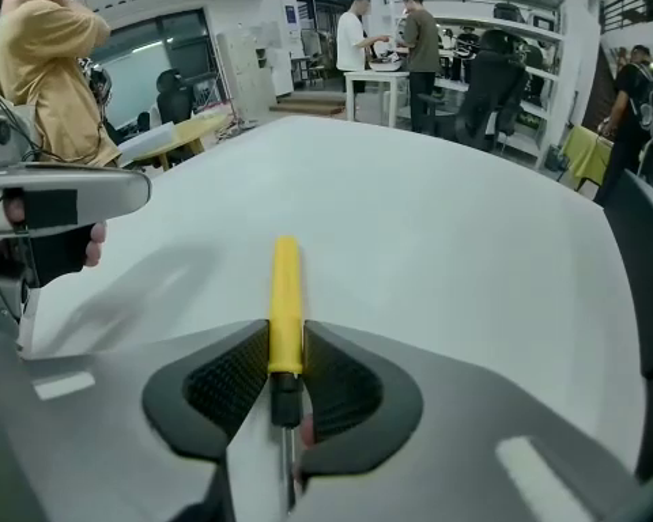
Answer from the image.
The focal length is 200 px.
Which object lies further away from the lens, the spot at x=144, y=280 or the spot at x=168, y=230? The spot at x=168, y=230
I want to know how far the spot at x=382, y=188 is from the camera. Approximately 0.216 m
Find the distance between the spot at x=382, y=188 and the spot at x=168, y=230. Approximately 0.250 m
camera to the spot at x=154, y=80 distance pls Approximately 2.019 m
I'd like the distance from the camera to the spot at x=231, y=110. Approximately 2.942 m
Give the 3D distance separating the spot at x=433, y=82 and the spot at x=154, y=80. Approximately 4.586 m
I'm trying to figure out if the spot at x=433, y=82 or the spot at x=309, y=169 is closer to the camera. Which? The spot at x=309, y=169
